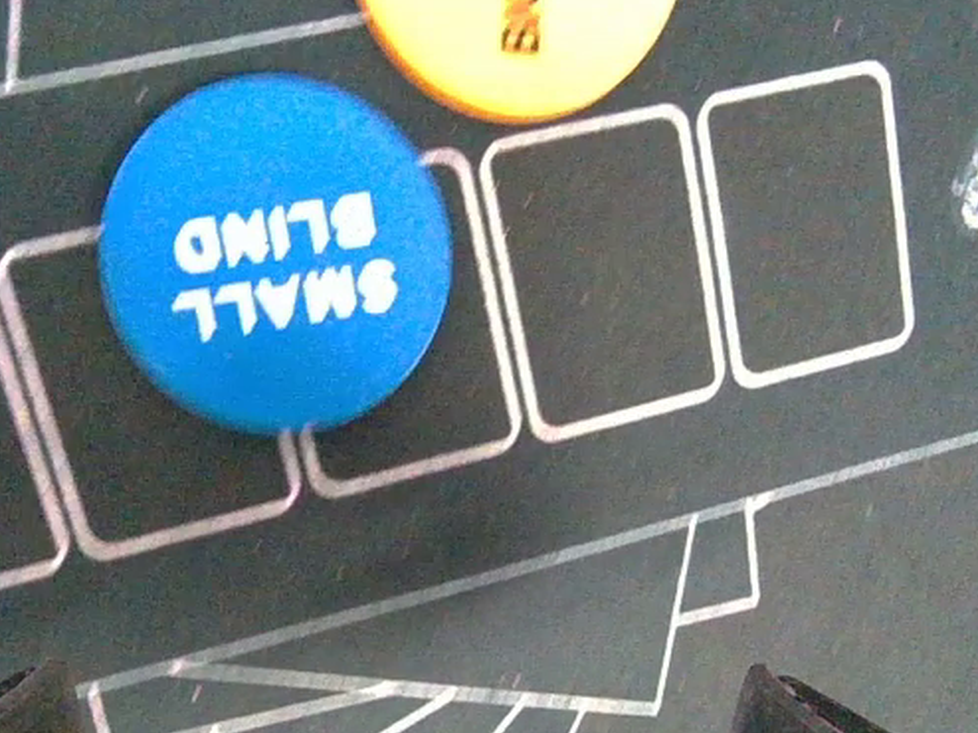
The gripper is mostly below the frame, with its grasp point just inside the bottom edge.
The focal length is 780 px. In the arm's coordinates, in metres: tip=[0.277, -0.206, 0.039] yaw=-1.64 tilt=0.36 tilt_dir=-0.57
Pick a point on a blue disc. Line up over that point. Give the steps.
Blue disc: at (276, 240)
Spot straight below the gripper: (378, 627)
Gap right in the picture ≈ -0.015 m
Gap up in the picture ≈ 0.059 m
Picture right, in the arm's axes = (cos(yaw), sin(yaw)) = (cos(-1.64), sin(-1.64)) = (-0.069, -0.998)
Picture up, in the arm's axes = (-sin(yaw), cos(yaw)) = (0.998, -0.069)
Move = gap right · picture right + gap up · picture up = -0.015 · (-0.069, -0.998) + 0.059 · (0.998, -0.069) = (0.060, 0.011) m
Target = tip + move = (0.277, -0.206) + (0.060, 0.011) = (0.337, -0.195) m
Distance to move = √(0.060² + 0.011²) = 0.061 m
Lined up before the move (within 0.02 m)? 0.061 ≥ 0.02, so no
